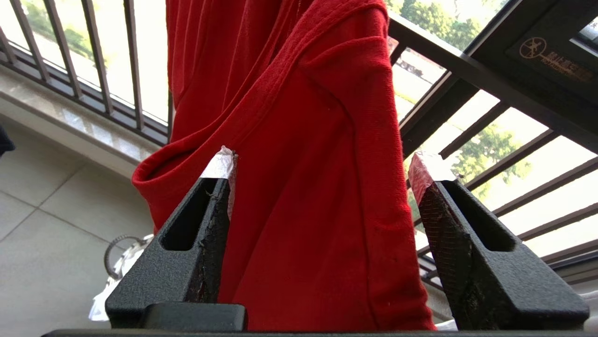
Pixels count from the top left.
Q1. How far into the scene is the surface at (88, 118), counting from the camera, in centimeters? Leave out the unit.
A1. 110.8

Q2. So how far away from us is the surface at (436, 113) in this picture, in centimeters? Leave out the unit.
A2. 70.7

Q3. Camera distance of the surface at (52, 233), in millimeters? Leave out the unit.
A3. 1157

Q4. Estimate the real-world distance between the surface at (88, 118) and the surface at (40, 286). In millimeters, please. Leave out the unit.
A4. 617

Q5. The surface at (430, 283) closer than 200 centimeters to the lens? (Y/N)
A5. Y

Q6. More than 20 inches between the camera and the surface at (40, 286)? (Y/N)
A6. Y

